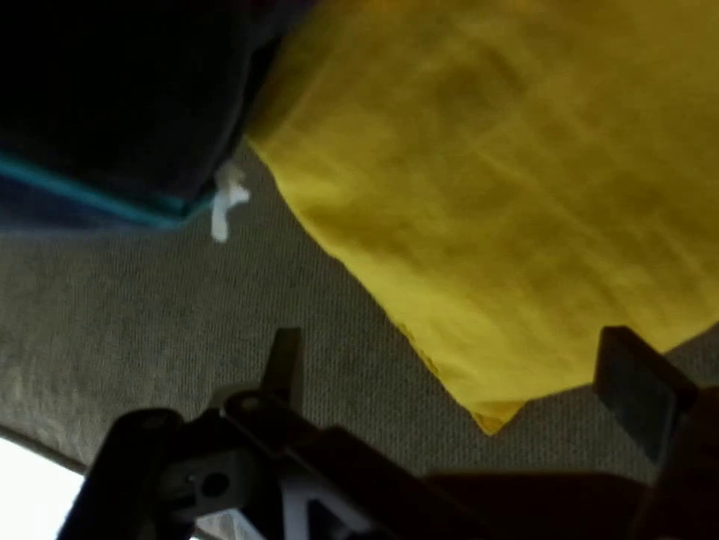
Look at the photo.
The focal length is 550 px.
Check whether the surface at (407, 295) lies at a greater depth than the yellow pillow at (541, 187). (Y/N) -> Y
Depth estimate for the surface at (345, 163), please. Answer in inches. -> 7.4 inches
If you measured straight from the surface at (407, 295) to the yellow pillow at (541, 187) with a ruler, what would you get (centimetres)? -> 6.2 centimetres
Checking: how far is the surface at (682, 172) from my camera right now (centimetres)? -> 16.5 centimetres
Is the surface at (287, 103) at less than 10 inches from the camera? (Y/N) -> Y
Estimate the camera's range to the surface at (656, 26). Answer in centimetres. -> 15.0 centimetres
